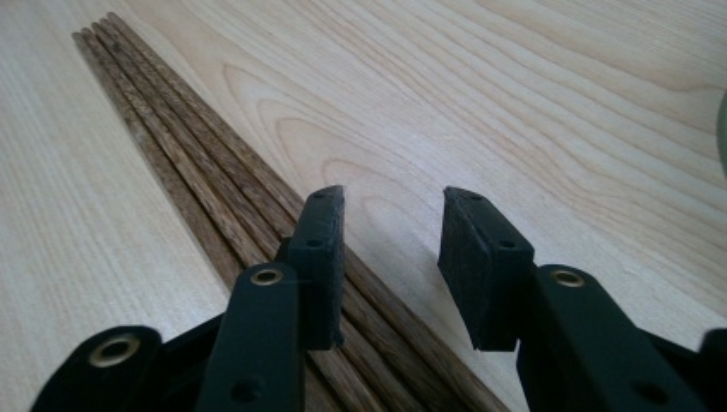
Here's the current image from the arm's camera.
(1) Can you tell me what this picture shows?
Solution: A black two-fingered gripper is open above a light wood-grain table, with a bundle of thin brown wooden sticks that look like chopsticks lying beneath it.
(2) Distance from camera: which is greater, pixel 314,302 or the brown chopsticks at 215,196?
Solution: I'd go with the brown chopsticks at 215,196.
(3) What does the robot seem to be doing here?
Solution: It seems to be getting ready to pick up one or more of the wooden sticks on the table.
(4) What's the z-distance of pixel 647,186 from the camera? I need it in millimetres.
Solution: Looks like 121 millimetres.
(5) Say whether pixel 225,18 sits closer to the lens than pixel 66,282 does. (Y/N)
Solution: N
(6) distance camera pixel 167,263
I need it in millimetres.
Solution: Somewhere near 121 millimetres.
